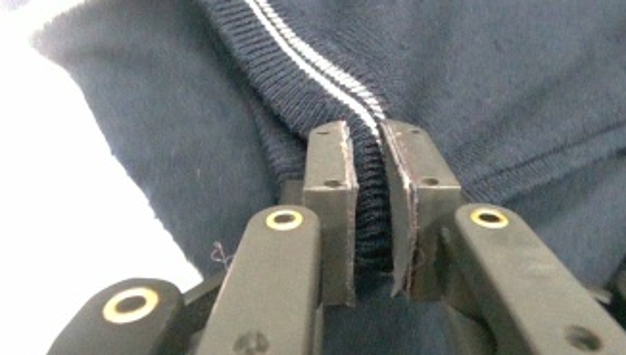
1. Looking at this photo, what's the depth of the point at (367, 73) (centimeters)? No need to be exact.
14 centimeters
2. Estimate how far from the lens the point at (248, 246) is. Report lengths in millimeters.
71 millimeters
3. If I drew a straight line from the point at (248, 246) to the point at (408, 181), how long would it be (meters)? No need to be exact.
0.04 meters
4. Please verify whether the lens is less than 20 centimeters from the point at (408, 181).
yes
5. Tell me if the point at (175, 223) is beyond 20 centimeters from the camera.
no
